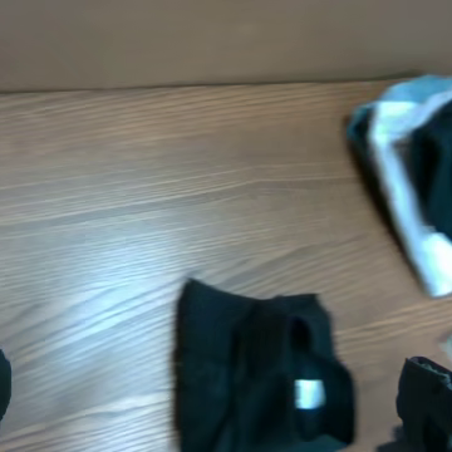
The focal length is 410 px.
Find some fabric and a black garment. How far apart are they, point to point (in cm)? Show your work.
Fabric: at (386, 119), depth: about 58.6 cm
Black garment: at (254, 343), depth: about 44.6 cm
Gap across the image: about 34.9 cm
Depth gap = 58.6 - 44.6 = 14.0 cm
Straight-line distance = sqrt(gap across the image^2 + depth gap^2) = sqrt(34.9^2 + 14.0^2) = 37.6 cm
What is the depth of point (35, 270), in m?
0.45
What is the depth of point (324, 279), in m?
0.56
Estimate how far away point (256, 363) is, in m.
0.43
